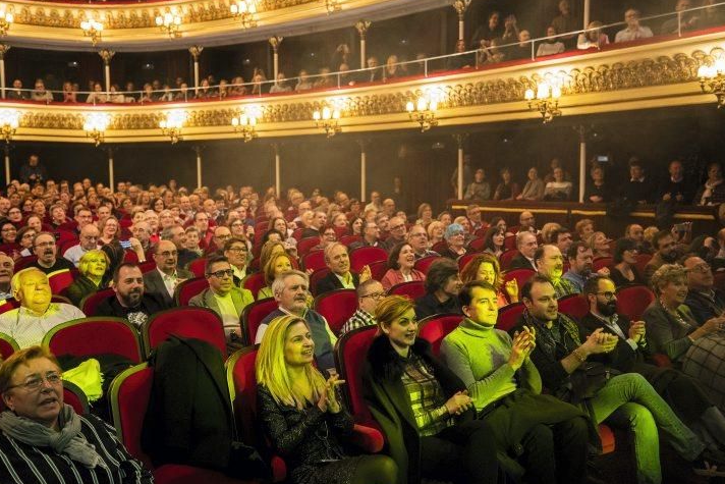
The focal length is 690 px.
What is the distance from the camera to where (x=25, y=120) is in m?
20.3

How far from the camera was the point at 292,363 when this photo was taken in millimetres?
2882

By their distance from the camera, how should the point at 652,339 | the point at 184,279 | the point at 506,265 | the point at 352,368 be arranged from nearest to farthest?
1. the point at 352,368
2. the point at 652,339
3. the point at 184,279
4. the point at 506,265

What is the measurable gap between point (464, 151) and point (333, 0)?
17.1ft

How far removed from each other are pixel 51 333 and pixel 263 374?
1.17 meters

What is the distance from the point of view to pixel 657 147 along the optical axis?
1283 centimetres

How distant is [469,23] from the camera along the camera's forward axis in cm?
1697

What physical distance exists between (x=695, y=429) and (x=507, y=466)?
127 cm

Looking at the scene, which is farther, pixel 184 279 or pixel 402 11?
pixel 402 11

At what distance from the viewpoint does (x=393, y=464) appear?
282 cm

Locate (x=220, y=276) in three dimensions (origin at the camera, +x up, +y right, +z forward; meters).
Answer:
(-0.24, -0.97, 4.72)

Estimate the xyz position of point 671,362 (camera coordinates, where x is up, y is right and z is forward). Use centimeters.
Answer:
(-74, 189, 423)

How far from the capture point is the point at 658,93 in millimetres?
11417

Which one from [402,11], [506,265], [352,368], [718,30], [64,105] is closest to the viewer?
[352,368]

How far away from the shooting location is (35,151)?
22.1 metres

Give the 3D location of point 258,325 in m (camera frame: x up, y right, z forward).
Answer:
(-0.51, -0.63, 4.17)

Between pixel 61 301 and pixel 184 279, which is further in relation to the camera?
pixel 184 279

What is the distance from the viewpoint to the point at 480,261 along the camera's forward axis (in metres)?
4.34

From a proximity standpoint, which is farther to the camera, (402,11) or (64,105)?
(64,105)

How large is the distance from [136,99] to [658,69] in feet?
55.0

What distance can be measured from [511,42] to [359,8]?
4.29m

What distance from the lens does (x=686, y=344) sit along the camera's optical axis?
418cm

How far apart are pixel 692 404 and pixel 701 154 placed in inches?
382
